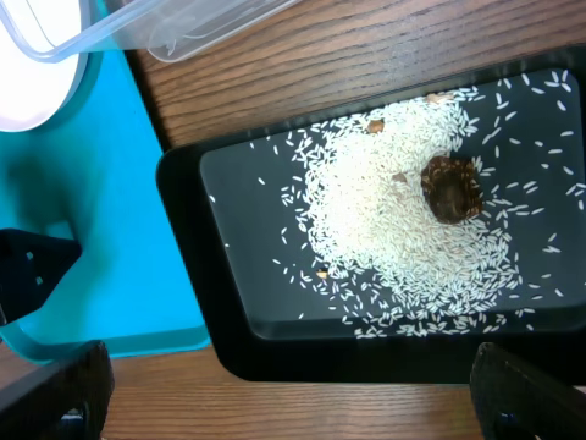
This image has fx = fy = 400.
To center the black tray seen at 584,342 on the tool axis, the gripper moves 18.4 centimetres right and 10.2 centimetres down.
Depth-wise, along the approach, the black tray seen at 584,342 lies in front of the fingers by 12.1 centimetres.
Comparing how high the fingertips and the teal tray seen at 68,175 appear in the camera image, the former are lower.
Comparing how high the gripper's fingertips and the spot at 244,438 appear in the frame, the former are higher.
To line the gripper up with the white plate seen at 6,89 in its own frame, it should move 24.4 centimetres left and 3.2 centimetres up.
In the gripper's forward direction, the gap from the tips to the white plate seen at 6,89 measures 27.7 centimetres.
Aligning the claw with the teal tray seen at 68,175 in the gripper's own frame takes 19.9 centimetres left and 4.0 centimetres down.
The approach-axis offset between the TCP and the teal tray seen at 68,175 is 26.3 centimetres.
